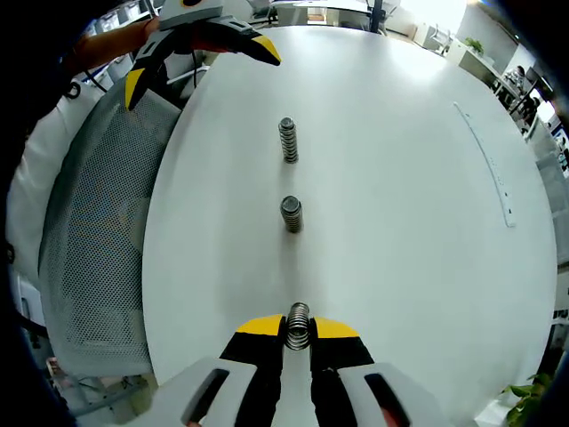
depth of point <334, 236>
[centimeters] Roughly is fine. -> approx. 18 cm
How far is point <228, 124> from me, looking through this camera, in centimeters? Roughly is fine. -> approx. 23 cm
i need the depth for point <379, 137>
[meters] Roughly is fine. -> approx. 0.21 m
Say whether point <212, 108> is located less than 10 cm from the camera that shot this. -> no
